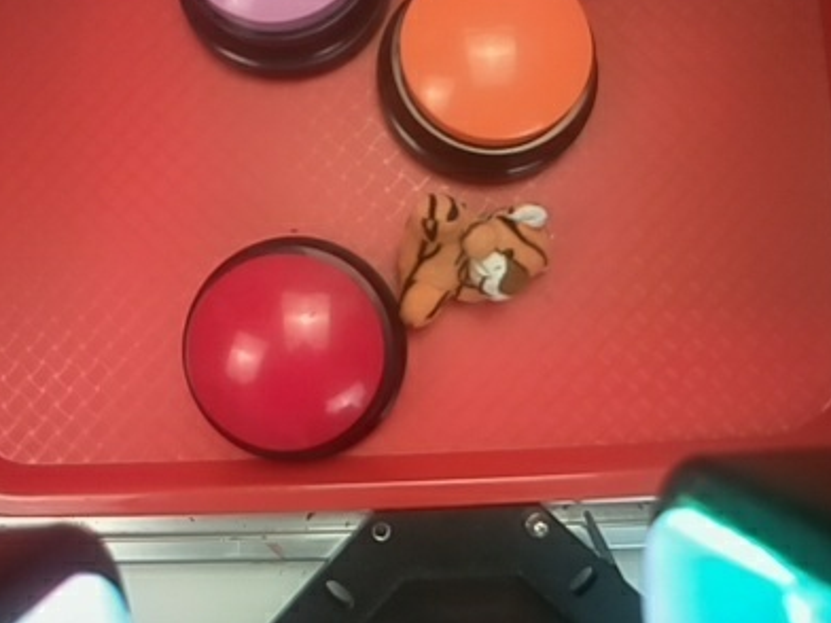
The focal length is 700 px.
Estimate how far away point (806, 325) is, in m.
0.287
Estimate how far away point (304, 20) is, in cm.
25.7
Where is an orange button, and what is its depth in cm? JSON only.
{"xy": [490, 58], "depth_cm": 25.2}
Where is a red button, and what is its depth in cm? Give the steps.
Position in the image: (289, 348)
Opposite edges: (183, 349), (405, 349)
Span in pixels = 405 - 183 = 222 px
Real span ≈ 8.1 cm
Distance = focal length × real span / span in pixels = 700 × 8.1 / 222 = 25.5 cm
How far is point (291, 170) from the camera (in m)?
0.284
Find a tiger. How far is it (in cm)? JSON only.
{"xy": [473, 257], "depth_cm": 24.9}
